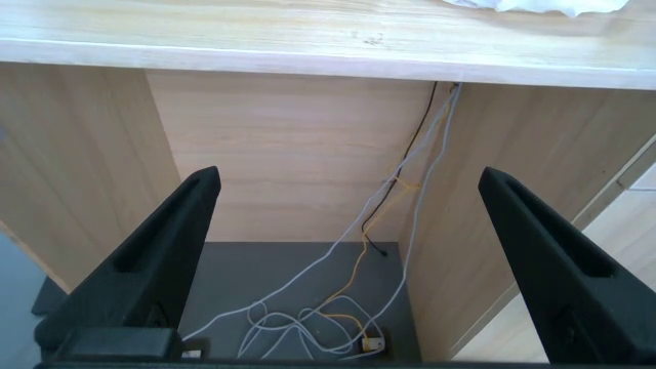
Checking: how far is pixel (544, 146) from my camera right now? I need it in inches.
22.7 inches
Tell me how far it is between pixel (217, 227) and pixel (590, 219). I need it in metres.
1.088 metres
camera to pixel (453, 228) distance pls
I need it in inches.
34.9 inches
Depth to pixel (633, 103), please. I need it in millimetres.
429 millimetres
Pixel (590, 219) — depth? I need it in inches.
19.2 inches
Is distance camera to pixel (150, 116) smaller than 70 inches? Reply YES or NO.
YES
